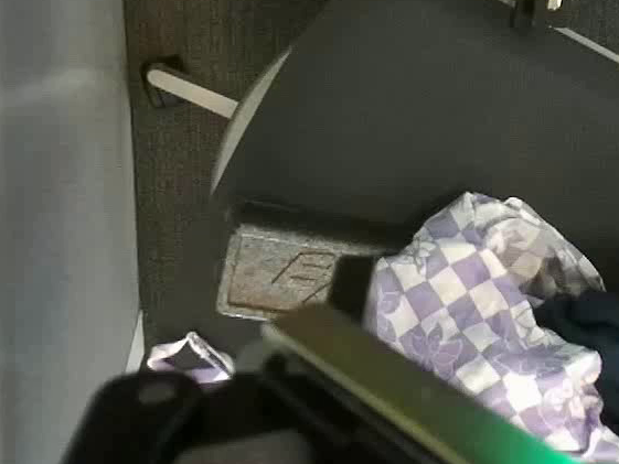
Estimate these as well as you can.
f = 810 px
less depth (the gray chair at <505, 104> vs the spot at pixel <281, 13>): the gray chair at <505, 104>
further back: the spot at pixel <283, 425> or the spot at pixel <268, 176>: the spot at pixel <268, 176>
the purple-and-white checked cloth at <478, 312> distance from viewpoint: 38.8 cm
